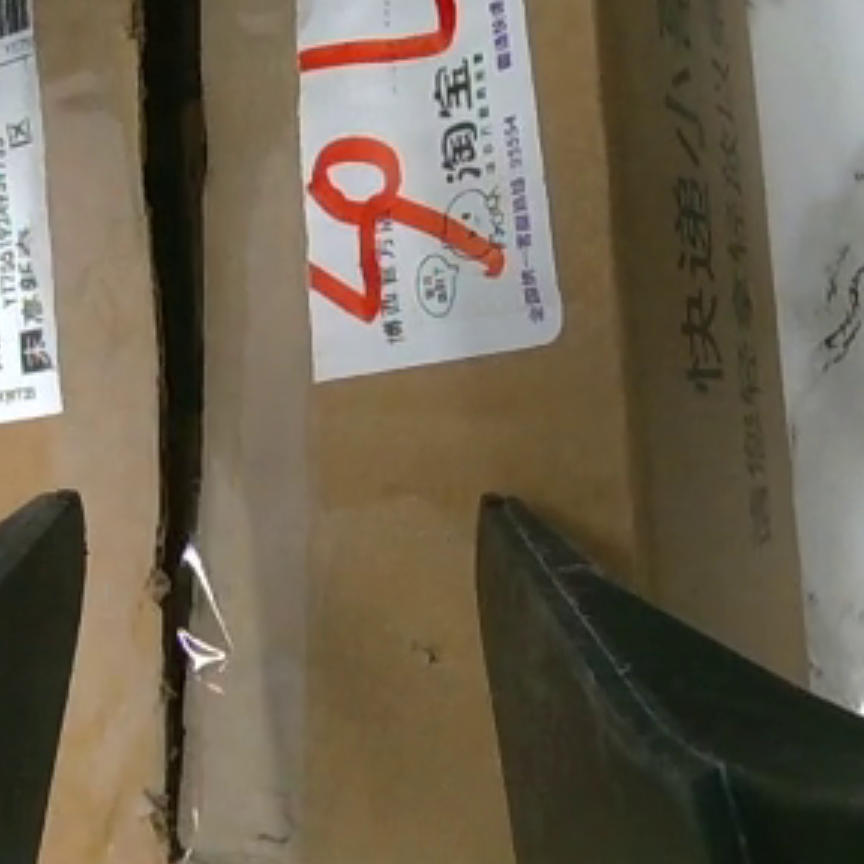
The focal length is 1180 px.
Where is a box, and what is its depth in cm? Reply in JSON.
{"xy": [490, 280], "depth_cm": 15.1}
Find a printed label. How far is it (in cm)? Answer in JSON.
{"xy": [430, 244], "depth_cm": 15.7}
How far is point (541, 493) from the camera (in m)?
0.146
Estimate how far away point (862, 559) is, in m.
0.210
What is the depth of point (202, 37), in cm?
18.2
